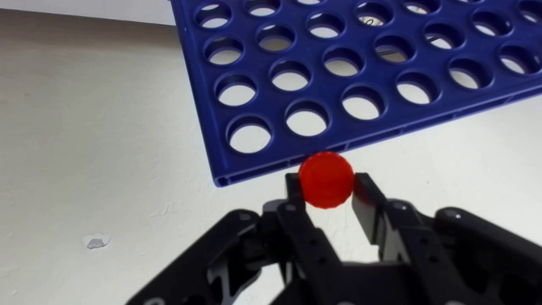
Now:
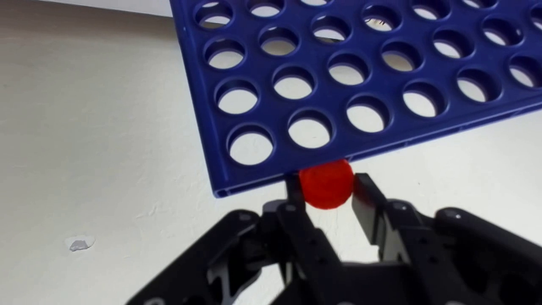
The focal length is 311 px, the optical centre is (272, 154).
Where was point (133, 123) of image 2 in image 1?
[144, 128]
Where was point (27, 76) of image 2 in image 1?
[46, 86]
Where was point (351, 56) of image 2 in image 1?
[345, 50]
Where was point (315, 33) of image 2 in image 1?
[310, 30]
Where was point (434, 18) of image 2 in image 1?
[425, 12]
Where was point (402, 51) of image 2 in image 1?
[395, 45]
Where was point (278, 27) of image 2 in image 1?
[275, 26]
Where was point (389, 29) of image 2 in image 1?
[382, 24]
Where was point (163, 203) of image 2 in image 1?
[174, 203]
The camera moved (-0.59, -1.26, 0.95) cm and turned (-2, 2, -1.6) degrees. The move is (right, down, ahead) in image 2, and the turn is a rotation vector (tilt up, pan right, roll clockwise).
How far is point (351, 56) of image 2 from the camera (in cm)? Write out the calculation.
Match in image 1: (345, 50)
Lens distortion: small
Corrected for the turn = (345, 50) rotated by (2, -2, 1.6) degrees = (337, 41)
Shift in y = 41 - 56 = -15 px
Pixels from centre = 41 - 154 = -113 px
Depth = (focal length * move down - pixels from centre * move ahead) / shift = (311 * (-1.26) - (-113) * 0.95) / (-15) = (-391.86 - (-107.35)) / (-15) = -284.51 / (-15) = 19.0 cm
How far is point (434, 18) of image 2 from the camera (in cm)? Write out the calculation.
Match in image 1: (425, 12)
Lens distortion: small
Corrected for the turn = (425, 12) rotated by (2, -2, 1.6) degrees = (418, 5)
Shift in x = 418 - 434 = -16 px
Pixels from centre = 418 - 272 = 146 px
Depth = (focal length * move right - pixels from centre * move ahead) / shift = (311 * (-0.59) - 146 * 0.95) / (-16) = (-183.49 - 138.7) / (-16) = -322.19 / (-16) = 20.1 cm
